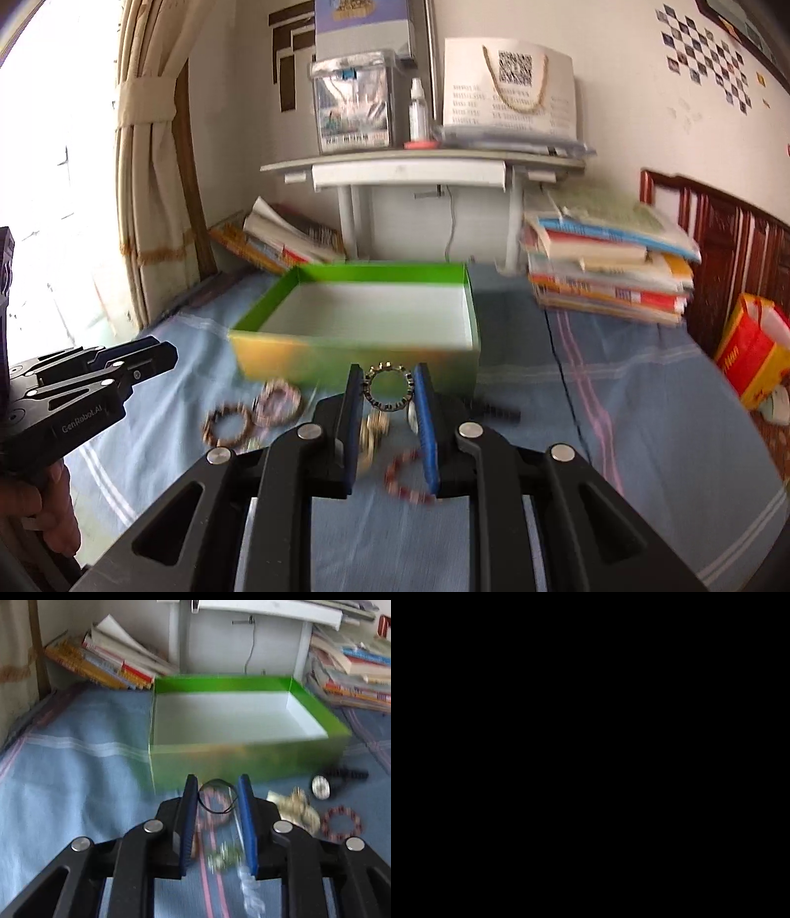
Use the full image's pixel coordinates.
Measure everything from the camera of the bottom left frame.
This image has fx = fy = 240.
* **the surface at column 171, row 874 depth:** 6.9 cm
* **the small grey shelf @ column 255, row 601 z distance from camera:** 29.1 cm
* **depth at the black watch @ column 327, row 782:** 28.1 cm
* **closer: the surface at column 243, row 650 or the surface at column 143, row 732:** The surface at column 143, row 732
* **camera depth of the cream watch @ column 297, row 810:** 26.6 cm
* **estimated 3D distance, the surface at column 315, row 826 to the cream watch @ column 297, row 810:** 3.4 cm
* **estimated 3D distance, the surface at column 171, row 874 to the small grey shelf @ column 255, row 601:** 36.0 cm
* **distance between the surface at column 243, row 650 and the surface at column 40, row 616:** 54.3 cm
